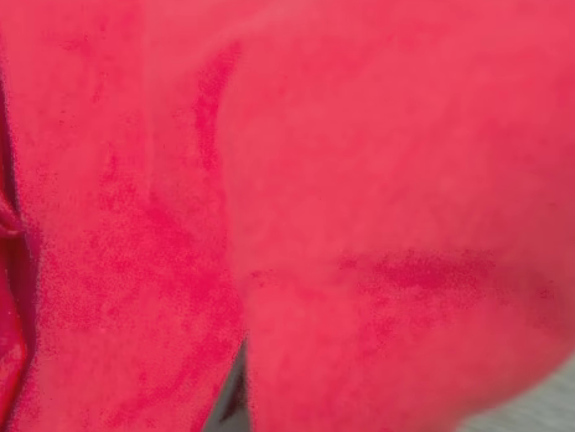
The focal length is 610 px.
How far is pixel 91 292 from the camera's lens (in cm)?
18.1

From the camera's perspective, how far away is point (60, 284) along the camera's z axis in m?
0.18

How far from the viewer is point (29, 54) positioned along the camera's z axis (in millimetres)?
181

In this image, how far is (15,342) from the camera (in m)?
0.17

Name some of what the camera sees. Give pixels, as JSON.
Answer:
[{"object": "shirt", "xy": [310, 163]}]

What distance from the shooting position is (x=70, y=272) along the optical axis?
7.05 inches
